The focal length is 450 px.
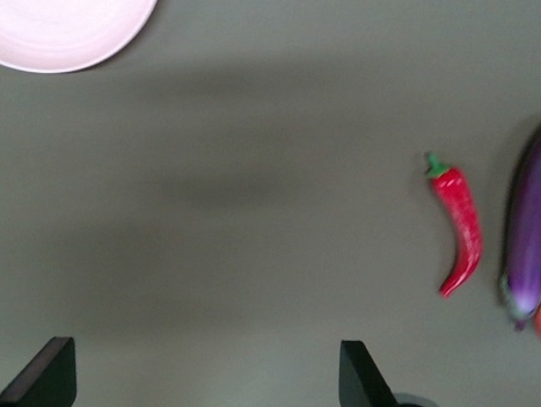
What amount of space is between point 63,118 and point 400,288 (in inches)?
15.25

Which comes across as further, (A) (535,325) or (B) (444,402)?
(B) (444,402)

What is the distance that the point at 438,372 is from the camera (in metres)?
0.568

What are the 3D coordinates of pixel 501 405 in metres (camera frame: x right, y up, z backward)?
(0.291, -0.255, -0.604)

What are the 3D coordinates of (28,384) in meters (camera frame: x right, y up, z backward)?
(-0.065, -0.048, -0.117)

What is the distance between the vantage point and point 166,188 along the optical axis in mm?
426

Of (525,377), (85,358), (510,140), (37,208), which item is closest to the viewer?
(37,208)

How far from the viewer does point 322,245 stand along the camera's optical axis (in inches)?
18.64

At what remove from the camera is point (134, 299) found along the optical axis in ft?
1.557

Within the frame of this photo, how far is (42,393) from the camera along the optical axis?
12.3 centimetres

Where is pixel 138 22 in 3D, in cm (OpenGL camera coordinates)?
(-10.4, 14.3, -34.0)

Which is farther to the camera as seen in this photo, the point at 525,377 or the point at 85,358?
the point at 525,377

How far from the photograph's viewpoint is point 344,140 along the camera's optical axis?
42.7 centimetres

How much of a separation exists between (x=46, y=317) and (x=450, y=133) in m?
0.454

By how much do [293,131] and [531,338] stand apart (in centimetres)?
39.2

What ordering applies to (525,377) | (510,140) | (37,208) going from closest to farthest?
(37,208), (510,140), (525,377)

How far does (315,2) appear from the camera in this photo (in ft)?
1.221

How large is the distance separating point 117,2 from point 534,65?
373 millimetres

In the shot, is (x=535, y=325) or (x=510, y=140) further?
(x=535, y=325)

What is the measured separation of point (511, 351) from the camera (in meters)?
0.567

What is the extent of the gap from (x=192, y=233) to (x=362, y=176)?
176 millimetres

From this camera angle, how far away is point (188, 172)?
421mm

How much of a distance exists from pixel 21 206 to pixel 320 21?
12.85 inches
